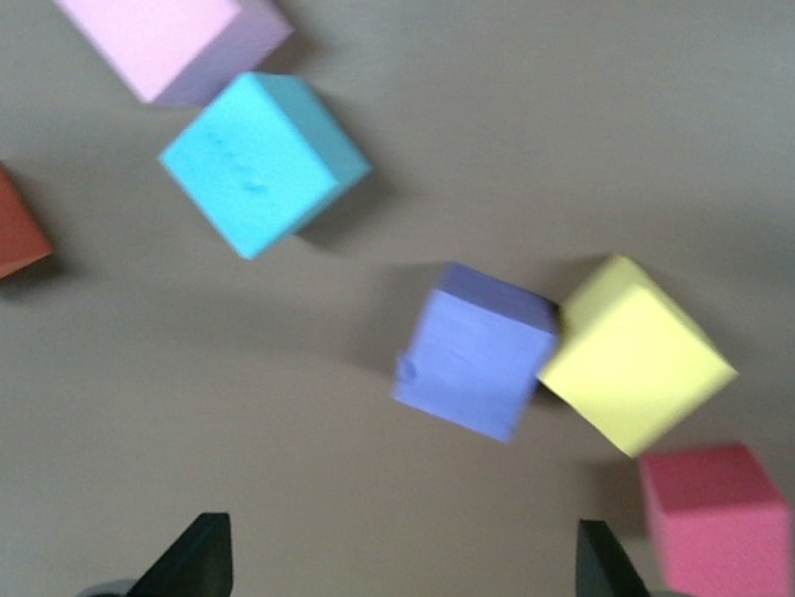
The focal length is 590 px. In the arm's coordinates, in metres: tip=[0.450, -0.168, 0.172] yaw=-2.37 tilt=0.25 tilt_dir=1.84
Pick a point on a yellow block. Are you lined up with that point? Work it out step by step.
Yellow block: pixel (634, 365)
Going straight down, the gripper lands at: (451, 376)
Offset right in the picture: about 0.085 m
Offset up in the picture: about 0.008 m
Picture right, in the arm's axes = (cos(yaw), sin(yaw)) = (cos(-2.37), sin(-2.37)) = (-0.717, -0.697)
Picture up, in the arm's axes = (-sin(yaw), cos(yaw)) = (0.697, -0.717)
Move = offset right * picture right + offset up * picture up = 0.085 * (-0.717, -0.697) + 0.008 * (0.697, -0.717) = (-0.055, -0.065) m
New position = tip + move = (0.450, -0.168) + (-0.055, -0.065) = (0.395, -0.233) m
Distance to move = sqrt((-0.055)^2 + (-0.065)^2) = 0.085 m
Lined up (within 0.02 m)? 0.085 >= 0.02, so no
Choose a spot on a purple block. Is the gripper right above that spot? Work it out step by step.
Purple block: pixel (486, 337)
Going straight down, the gripper lands at: (451, 376)
Offset right in the picture: about 0.017 m
Offset up in the picture: about 0.020 m
Picture right, in the arm's axes = (cos(yaw), sin(yaw)) = (cos(-2.37), sin(-2.37)) = (-0.717, -0.697)
Picture up, in the arm's axes = (-sin(yaw), cos(yaw)) = (0.697, -0.717)
Move = offset right * picture right + offset up * picture up = 0.017 * (-0.717, -0.697) + 0.020 * (0.697, -0.717) = (0.002, -0.026) m
New position = tip + move = (0.450, -0.168) + (0.002, -0.026) = (0.452, -0.194) m
Distance to move = sqrt(0.002^2 + (-0.026)^2) = 0.026 m
Lined up (within 0.02 m)? 0.026 >= 0.02, so no
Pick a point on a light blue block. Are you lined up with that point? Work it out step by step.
Light blue block: pixel (266, 158)
Going straight down, the gripper lands at: (451, 376)
Offset right in the picture: about -0.079 m
Offset up in the picture: about 0.102 m
Picture right, in the arm's axes = (cos(yaw), sin(yaw)) = (cos(-2.37), sin(-2.37)) = (-0.717, -0.697)
Picture up, in the arm's axes = (-sin(yaw), cos(yaw)) = (0.697, -0.717)
Move = offset right * picture right + offset up * picture up = -0.079 * (-0.717, -0.697) + 0.102 * (0.697, -0.717) = (0.128, -0.018) m
New position = tip + move = (0.450, -0.168) + (0.128, -0.018) = (0.578, -0.186) m
Distance to move = sqrt(0.128^2 + (-0.018)^2) = 0.129 m
Lined up (within 0.02 m)? 0.129 >= 0.02, so no
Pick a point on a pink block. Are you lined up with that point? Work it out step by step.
Pink block: pixel (179, 23)
Going straight down, the gripper lands at: (451, 376)
Offset right in the picture: about -0.111 m
Offset up in the picture: about 0.157 m
Picture right, in the arm's axes = (cos(yaw), sin(yaw)) = (cos(-2.37), sin(-2.37)) = (-0.717, -0.697)
Picture up, in the arm's axes = (-sin(yaw), cos(yaw)) = (0.697, -0.717)
Move = offset right * picture right + offset up * picture up = -0.111 * (-0.717, -0.697) + 0.157 * (0.697, -0.717) = (0.189, -0.035) m
New position = tip + move = (0.450, -0.168) + (0.189, -0.035) = (0.639, -0.203) m
Distance to move = sqrt(0.189^2 + (-0.035)^2) = 0.192 m
Lined up (within 0.02 m)? 0.192 >= 0.02, so no
